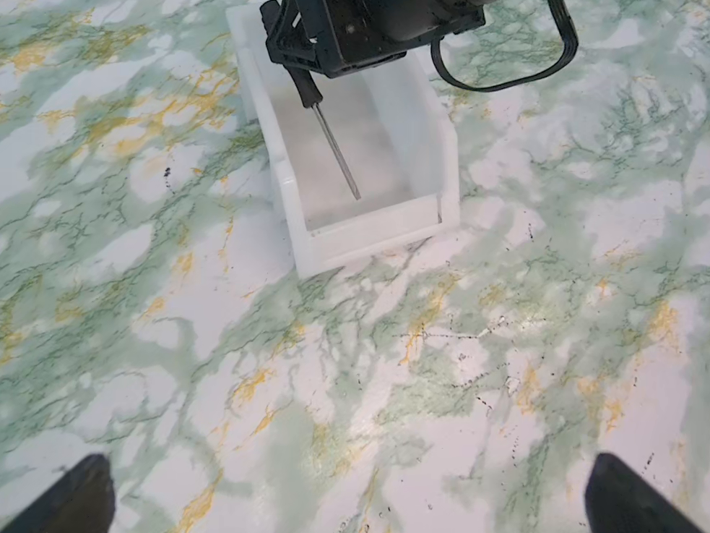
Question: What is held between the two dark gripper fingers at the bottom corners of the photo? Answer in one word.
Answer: Nothing

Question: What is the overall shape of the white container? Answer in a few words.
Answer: An open rectangular box

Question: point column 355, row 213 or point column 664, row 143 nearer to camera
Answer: point column 355, row 213

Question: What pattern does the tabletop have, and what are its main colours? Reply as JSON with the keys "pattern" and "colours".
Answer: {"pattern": "marble", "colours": ["white", "green", "yellow"]}

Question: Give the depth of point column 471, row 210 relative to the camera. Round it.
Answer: 39 centimetres

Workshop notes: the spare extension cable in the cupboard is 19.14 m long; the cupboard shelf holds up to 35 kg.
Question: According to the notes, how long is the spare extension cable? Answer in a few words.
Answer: 19.14 m

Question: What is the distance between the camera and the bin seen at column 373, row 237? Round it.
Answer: 33 centimetres

